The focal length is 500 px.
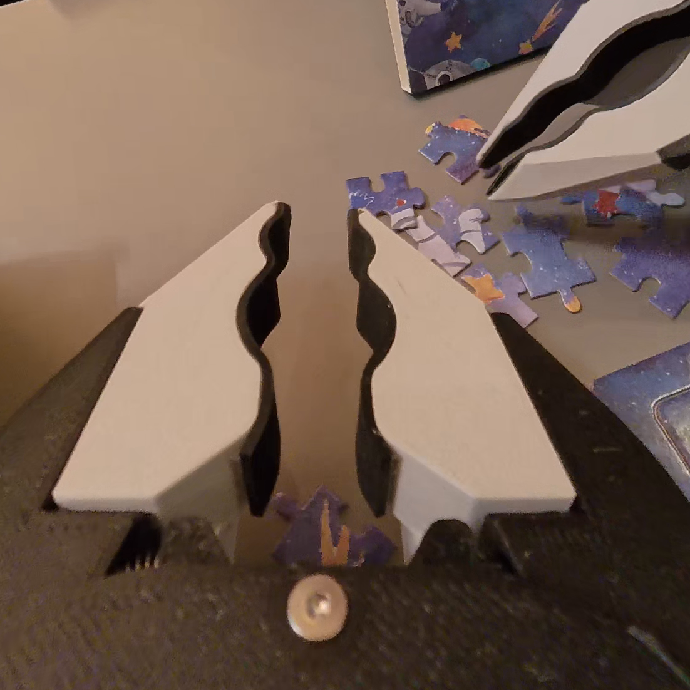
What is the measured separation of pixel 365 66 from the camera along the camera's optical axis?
24.7 cm

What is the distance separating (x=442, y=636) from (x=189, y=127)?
0.818 ft

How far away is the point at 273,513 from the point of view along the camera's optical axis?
7.30 inches

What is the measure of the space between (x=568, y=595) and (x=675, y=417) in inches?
6.11

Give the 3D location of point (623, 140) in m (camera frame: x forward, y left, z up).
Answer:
(0.149, -0.085, 0.064)

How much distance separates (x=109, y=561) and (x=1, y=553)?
1.3 centimetres

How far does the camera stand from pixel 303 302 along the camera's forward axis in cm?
20.8

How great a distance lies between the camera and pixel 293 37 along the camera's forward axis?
25.6cm

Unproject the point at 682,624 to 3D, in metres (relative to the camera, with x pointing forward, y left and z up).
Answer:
(0.060, -0.035, -0.028)

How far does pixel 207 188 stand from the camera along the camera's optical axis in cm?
22.8

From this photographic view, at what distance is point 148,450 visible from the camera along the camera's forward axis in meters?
0.072

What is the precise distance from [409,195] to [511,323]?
13.9 cm

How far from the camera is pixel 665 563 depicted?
0.211 ft

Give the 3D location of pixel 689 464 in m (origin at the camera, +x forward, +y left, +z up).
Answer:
(0.183, -0.114, -0.037)

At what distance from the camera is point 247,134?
0.776 feet

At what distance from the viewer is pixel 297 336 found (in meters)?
0.204
